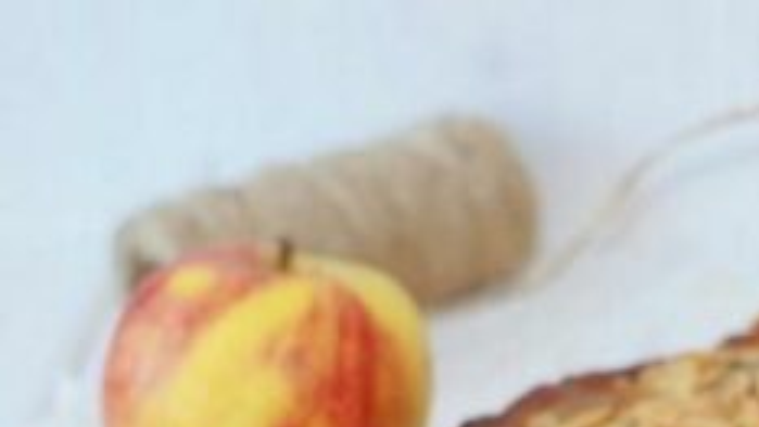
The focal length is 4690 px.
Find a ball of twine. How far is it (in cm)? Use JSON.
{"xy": [366, 210], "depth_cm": 123.5}
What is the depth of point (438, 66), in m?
1.295
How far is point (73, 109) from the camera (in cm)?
131.0
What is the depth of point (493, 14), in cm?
128.7
